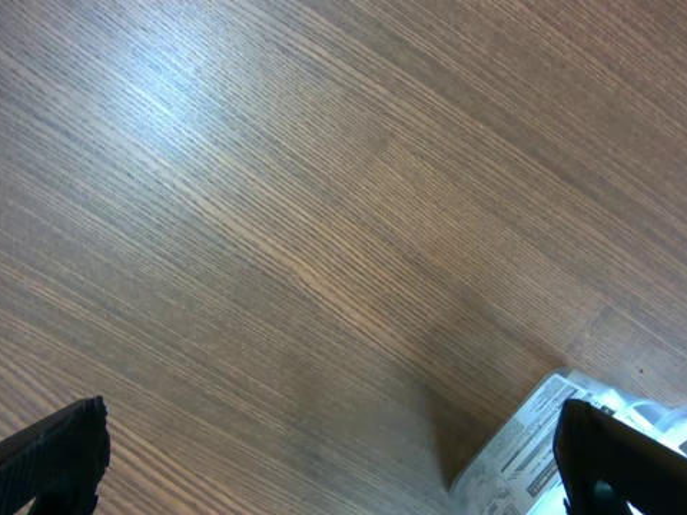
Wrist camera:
Depth estimate for the surface at [538, 455], please. Measure in m. Roughly is fine. Return JSON.
Answer:
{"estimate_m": 0.23}
Distance of the surface at [317, 125] from the lens? Measure in m. Roughly is fine. Return JSON.
Answer:
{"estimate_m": 0.25}
Next: the surface at [6, 451] or the surface at [425, 447], which is closer to the camera? Return JSON.
Answer:
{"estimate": "surface at [6, 451]"}
Estimate the distance between the camera and the surface at [480, 324]. Measure in m. Roughly is fine. Return JSON.
Answer:
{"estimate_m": 0.27}
Need depth of the surface at [43, 441] from the camera. Measure in m. Roughly is fine. Return JSON.
Answer:
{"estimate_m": 0.07}
Give me the depth of the surface at [275, 77]. Measure in m. Roughly is fine. Return JSON.
Answer:
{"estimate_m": 0.25}
